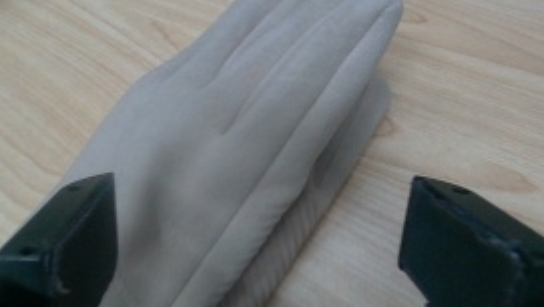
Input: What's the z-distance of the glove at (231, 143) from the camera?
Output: 14 cm or so.
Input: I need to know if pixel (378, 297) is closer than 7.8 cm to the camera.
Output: no
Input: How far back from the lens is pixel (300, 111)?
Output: Pixel (300, 111) sits about 14 cm away.
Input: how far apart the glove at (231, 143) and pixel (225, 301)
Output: It comes to 5 cm.
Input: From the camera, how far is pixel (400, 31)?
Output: 21 cm from the camera.
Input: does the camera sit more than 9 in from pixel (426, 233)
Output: no
